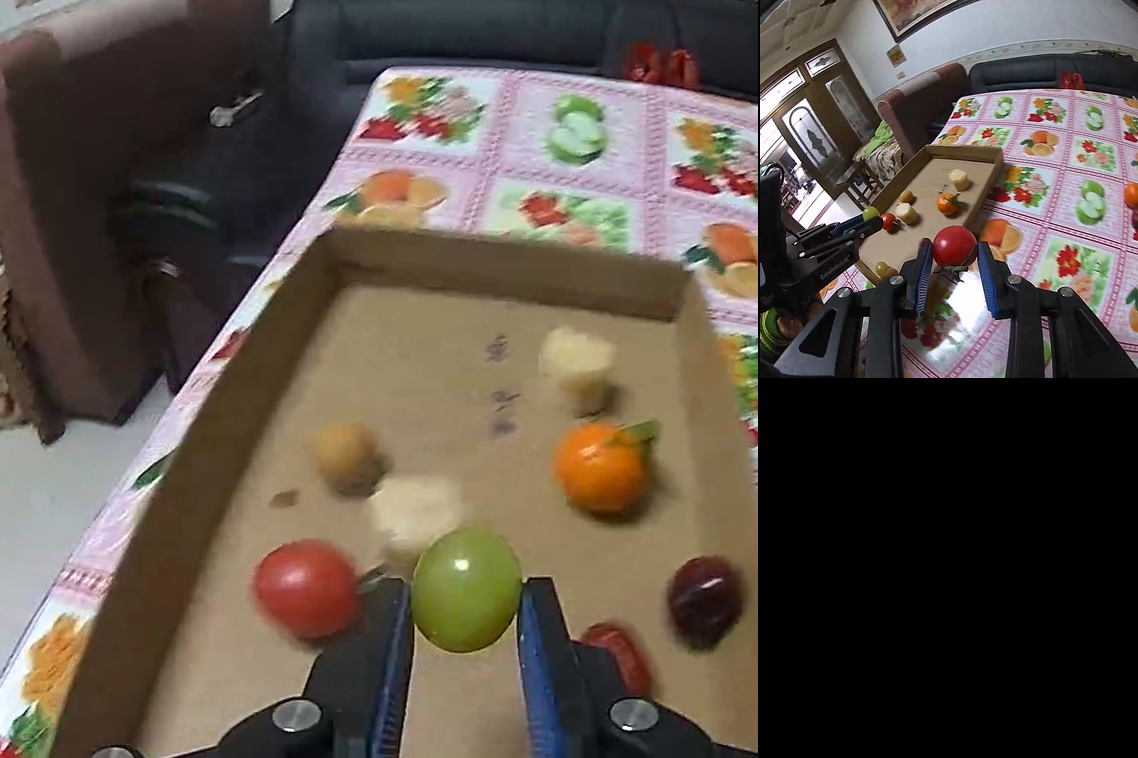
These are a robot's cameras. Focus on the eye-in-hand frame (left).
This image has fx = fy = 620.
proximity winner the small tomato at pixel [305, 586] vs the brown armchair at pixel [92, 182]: The small tomato.
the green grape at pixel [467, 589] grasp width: 2 cm.
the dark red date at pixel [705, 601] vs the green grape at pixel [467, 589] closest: The green grape.
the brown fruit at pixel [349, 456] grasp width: 3 cm.
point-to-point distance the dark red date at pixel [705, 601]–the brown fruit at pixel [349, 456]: 14 cm.
